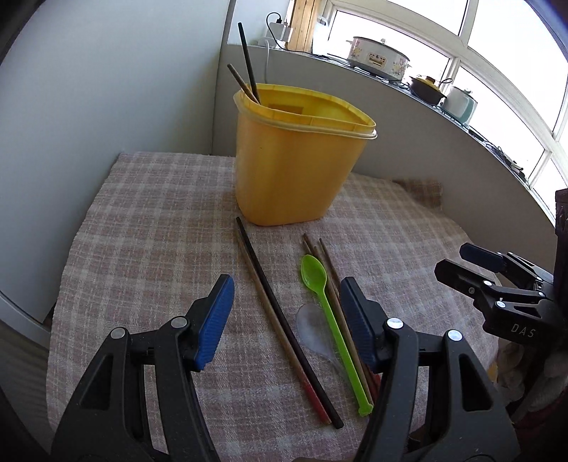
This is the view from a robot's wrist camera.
Q: Could you check which is nearer to the camera, the point at (377, 60) or the point at (342, 377)?
A: The point at (342, 377)
Q: From the point at (342, 377), how far is the point at (402, 257)? In centimeters, please.
A: 18.6 cm
Q: Depth ordering question: the point at (381, 224) in front of the point at (203, 316) relative to the camera? Yes or no?
A: No
Q: What is the depth value of the point at (402, 257)? In centimeters, please.
A: 27.3 cm
